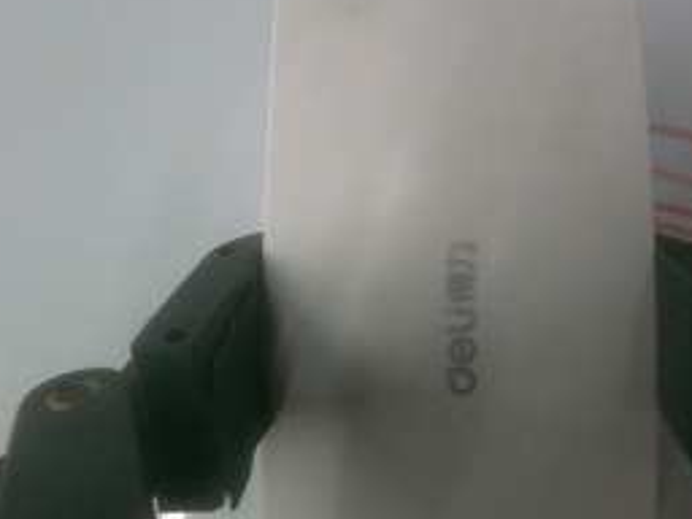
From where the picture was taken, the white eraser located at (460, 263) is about 88 millimeters away.
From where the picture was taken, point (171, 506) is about 75 millimeters away.
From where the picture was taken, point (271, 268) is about 91 millimeters away.
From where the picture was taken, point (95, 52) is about 130 millimeters away.
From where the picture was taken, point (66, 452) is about 60 millimeters away.
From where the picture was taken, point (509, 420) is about 86 millimeters away.
